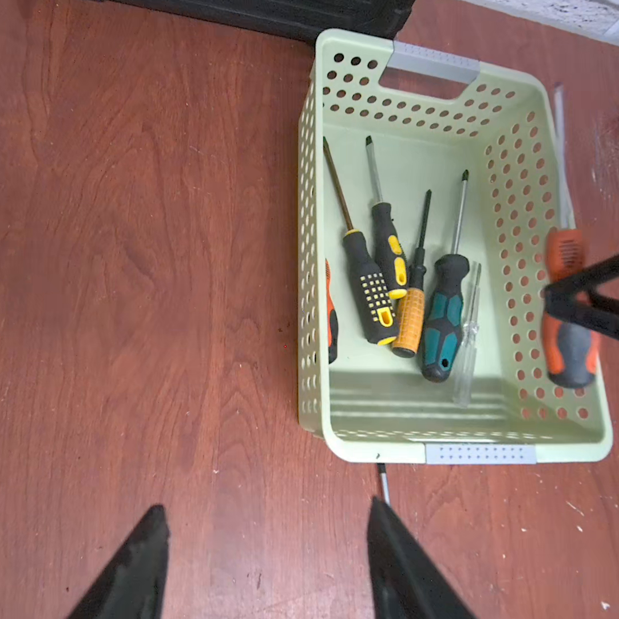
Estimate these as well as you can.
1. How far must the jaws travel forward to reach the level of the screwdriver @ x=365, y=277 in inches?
9.1 inches in the pointing direction.
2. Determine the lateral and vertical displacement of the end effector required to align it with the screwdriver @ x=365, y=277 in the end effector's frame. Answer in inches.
Move 3.2 inches right and 1.7 inches down.
